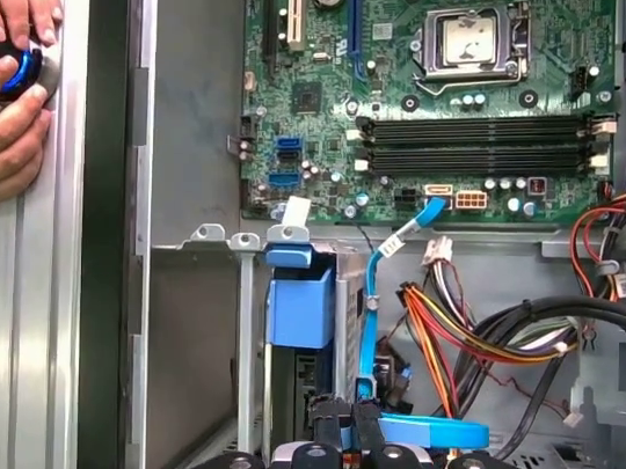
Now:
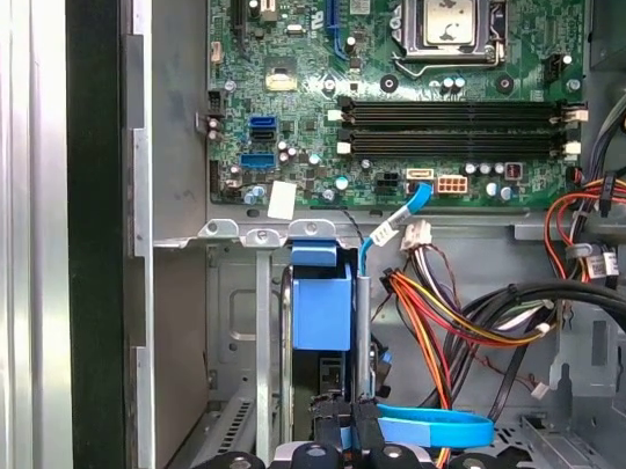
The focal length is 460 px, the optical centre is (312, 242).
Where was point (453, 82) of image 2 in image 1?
[473, 99]
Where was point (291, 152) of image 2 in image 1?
[313, 170]
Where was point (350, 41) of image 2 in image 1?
[370, 64]
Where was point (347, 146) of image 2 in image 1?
[364, 163]
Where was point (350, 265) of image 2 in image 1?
[331, 270]
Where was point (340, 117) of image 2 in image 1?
[358, 136]
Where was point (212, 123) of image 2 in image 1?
[243, 145]
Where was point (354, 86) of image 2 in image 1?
[376, 106]
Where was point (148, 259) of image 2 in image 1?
[146, 258]
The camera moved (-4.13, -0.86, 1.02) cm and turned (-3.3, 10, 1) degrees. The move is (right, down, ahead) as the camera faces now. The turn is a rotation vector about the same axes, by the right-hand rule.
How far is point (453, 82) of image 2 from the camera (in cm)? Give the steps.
Same point in image 1: (473, 99)
Lens distortion: small
With the camera's turn undone = (473, 99) rotated by (3.3, -10, -1) degrees = (387, 74)
Disparity in x = 387 - 453 = -66 px
Pixels from centre = 387 - 312 = 75 px
Depth = (focal length * move right - pixels from centre * move ahead) / disparity = (460 * (-4.13) - 75 * 1.02) / (-66) = (-1899.8 - 76.5) / (-66) = -1976.3 / (-66) = 29.9 cm
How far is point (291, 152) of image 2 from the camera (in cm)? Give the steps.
Same point in image 1: (313, 170)
Lens distortion: small
With the camera's turn undone = (313, 170) rotated by (3.3, -10, -1) degrees = (230, 142)
Disparity in x = 230 - 291 = -61 px
Pixels from centre = 230 - 312 = -82 px
Depth = (focal length * move right - pixels from centre * move ahead) / disparity = (460 * (-4.13) - (-82) * 1.02) / (-61) = (-1899.8 - (-83.64)) / (-61) = -1816.16 / (-61) = 29.8 cm
